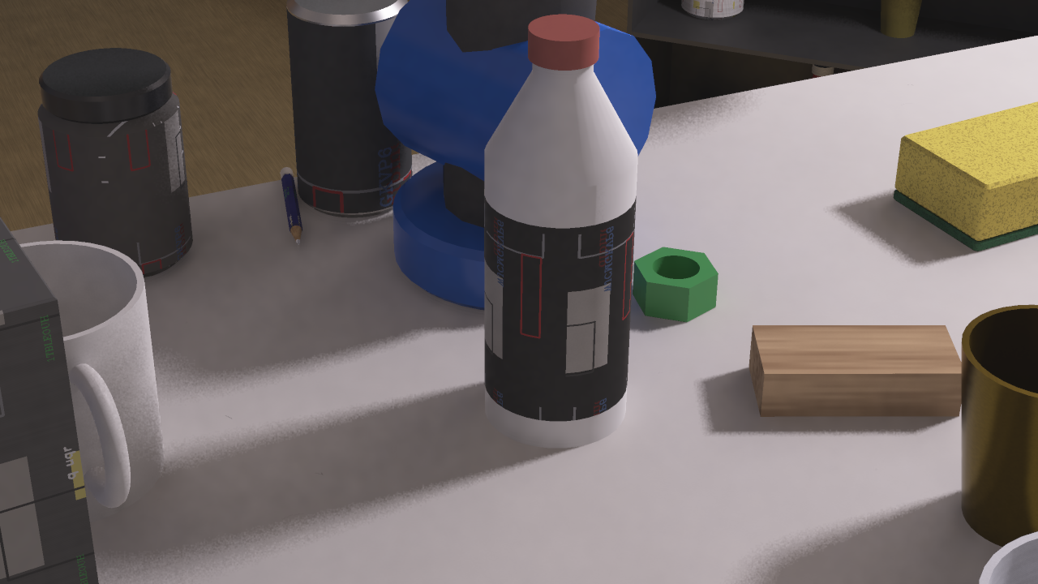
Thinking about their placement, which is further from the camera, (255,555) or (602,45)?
(602,45)

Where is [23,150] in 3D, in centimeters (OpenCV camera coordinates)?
(-74.5, -21.3, 264.0)

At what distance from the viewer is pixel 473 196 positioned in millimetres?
906

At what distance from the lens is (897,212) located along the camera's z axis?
1004 mm

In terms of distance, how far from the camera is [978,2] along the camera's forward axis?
94.56 inches

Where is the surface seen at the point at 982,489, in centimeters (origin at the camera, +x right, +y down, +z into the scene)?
(19.4, 8.3, 73.6)

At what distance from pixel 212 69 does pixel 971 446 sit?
2326 millimetres

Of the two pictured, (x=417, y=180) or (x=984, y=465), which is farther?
(x=417, y=180)

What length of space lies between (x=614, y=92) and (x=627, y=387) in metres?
0.150

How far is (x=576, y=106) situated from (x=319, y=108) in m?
0.262

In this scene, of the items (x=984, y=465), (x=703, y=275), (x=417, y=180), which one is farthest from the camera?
(x=417, y=180)

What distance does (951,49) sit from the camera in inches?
92.09

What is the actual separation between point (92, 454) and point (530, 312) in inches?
7.72

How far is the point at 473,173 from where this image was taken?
2.946 ft

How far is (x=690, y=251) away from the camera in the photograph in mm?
922

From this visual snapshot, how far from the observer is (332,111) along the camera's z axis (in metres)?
0.957

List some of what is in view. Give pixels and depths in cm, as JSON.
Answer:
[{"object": "pencil", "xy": [291, 203], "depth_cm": 99.3}, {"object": "jar", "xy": [116, 155], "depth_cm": 88.7}]

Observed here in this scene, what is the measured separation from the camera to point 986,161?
38.19 inches
